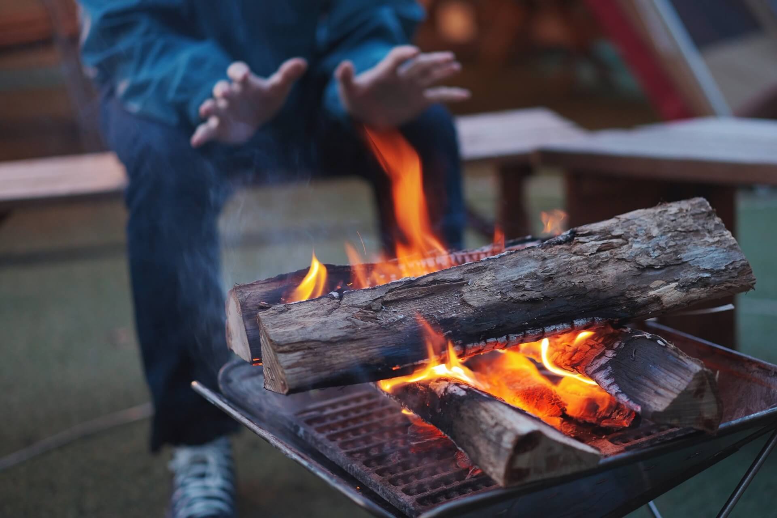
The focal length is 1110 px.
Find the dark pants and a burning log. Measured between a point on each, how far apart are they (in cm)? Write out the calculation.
Dark pants: at (192, 238), depth ≈ 118.8 cm
Burning log: at (509, 299), depth ≈ 89.6 cm
Gap in the image plane ≈ 31.4 cm
Depth gap = 118.8 - 89.6 = 29.2 cm
Straight-line distance = √(gap in the image plane² + depth gap²) = √(31.4² + 29.2²) = 42.9 cm
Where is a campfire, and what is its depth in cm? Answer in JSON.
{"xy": [503, 327], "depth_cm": 89.3}
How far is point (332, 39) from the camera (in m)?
1.44
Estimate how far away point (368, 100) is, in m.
1.23
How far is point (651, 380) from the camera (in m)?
0.85
